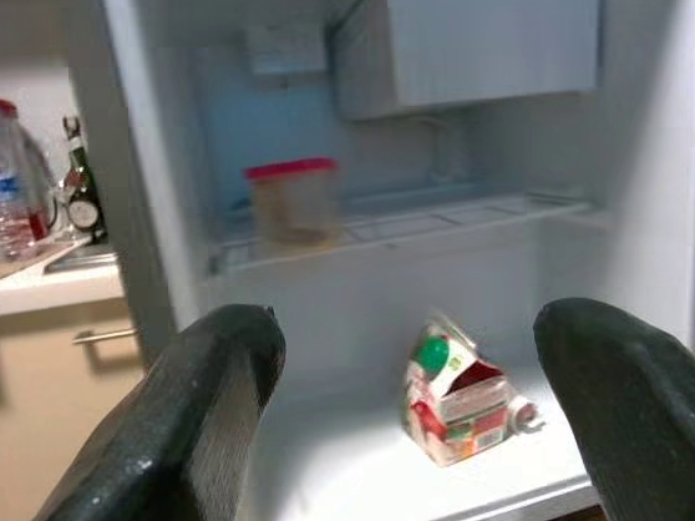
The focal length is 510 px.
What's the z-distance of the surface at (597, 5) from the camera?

Estimated at 41.2 cm.

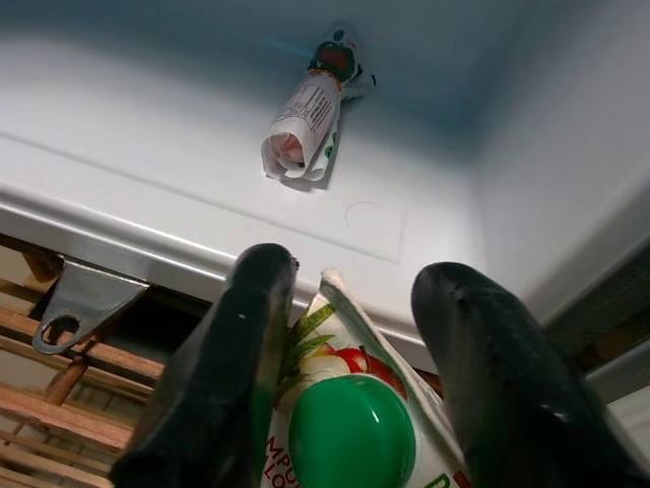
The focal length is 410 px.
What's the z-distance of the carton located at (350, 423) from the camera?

Estimated at 8.6 cm.

